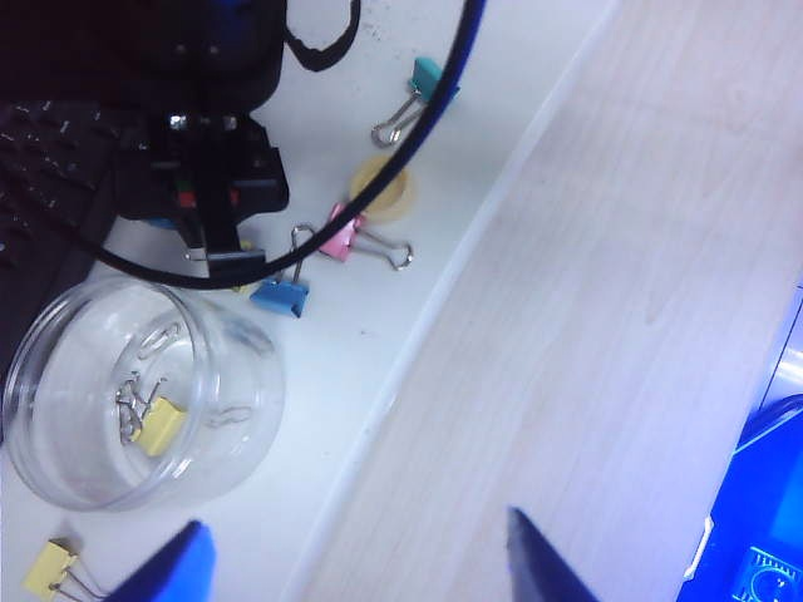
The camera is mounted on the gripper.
The lateral move that lines the hand up with the pink clip at (339, 245) is 30 mm to the left.
Ignoring sideways offset, the pink clip at (339, 245) is ahead of the fingertips along the gripper's axis by 202 mm.
